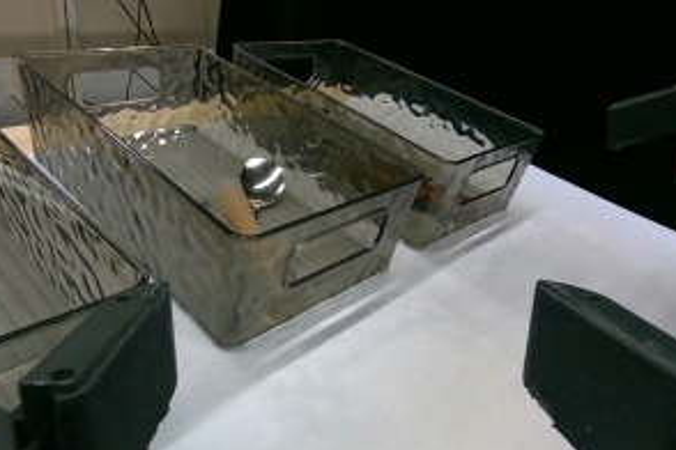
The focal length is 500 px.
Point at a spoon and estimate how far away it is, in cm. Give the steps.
Pixel: (263, 177)
Opposite edges: (255, 156), (271, 204)
Size in the image = sqrt((271 - 255)^2 + (204 - 156)^2) = 51 px
Actual size: about 3.8 cm
Depth = focal length * actual size / size in the image = 500 * 3.8 / 51 = 37.3 cm
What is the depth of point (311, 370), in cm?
27.3
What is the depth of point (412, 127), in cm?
52.9
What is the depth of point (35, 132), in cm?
36.9
